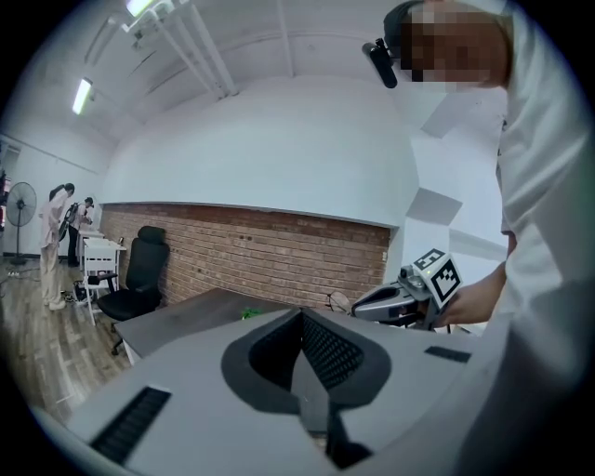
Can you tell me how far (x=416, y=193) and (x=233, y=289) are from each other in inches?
57.11

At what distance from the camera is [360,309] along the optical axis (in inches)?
8.81

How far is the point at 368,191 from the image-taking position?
866mm

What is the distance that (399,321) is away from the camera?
21.1 cm

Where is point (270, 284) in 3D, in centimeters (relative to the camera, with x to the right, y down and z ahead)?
(-21.1, 34.5, 102.4)

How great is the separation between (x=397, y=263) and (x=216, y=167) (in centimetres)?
155.3

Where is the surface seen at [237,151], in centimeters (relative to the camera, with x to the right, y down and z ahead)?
(-50.0, -72.8, 100.3)

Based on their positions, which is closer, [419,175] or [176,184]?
[419,175]

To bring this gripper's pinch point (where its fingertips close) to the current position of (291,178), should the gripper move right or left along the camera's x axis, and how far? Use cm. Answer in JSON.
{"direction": "left", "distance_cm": 5.3}

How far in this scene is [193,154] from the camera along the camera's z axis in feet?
3.495

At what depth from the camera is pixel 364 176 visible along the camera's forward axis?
0.877 metres

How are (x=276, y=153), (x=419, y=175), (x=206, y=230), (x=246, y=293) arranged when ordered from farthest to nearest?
(x=206, y=230)
(x=246, y=293)
(x=276, y=153)
(x=419, y=175)

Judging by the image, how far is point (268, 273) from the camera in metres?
1.033

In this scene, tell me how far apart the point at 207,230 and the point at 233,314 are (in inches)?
31.25

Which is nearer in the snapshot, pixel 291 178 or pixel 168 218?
pixel 291 178

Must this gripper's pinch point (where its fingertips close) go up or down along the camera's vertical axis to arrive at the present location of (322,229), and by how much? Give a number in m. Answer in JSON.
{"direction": "up", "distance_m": 0.122}

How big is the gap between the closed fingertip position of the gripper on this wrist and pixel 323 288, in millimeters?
942

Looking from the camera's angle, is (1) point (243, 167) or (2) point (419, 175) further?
(1) point (243, 167)

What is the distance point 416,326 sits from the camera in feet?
0.595

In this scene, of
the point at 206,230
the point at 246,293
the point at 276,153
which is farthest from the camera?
the point at 206,230

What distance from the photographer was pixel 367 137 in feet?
2.955

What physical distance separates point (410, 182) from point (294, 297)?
1.122m

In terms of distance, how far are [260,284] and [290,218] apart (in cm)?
55.6

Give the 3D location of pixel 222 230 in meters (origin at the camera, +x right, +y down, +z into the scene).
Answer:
(-0.637, -0.072, 1.105)

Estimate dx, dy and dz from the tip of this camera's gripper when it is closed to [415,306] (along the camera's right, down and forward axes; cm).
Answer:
(18.6, 5.9, 7.0)

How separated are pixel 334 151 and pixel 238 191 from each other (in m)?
0.766

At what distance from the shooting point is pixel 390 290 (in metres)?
0.237
